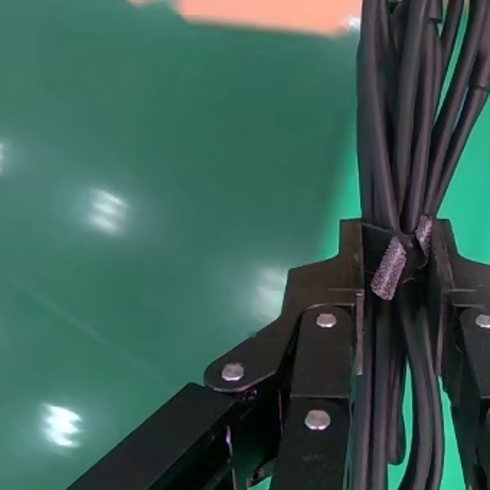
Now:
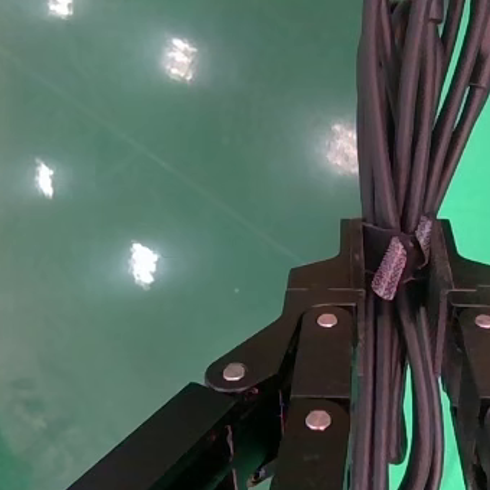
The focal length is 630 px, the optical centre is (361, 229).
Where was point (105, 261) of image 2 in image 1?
[19, 428]
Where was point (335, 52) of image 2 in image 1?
[248, 218]
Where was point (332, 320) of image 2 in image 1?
on the gripper
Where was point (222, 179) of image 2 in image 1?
[141, 340]
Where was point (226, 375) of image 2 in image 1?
on the gripper
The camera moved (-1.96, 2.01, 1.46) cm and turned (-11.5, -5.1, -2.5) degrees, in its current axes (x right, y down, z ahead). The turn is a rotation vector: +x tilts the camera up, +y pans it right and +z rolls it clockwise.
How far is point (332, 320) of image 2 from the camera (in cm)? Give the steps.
Match in image 1: it moves with the camera, so can't triangulate
Depth ≈ 12.0 cm
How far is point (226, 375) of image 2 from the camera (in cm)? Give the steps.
Match in image 1: it moves with the camera, so can't triangulate
Depth ≈ 10.7 cm
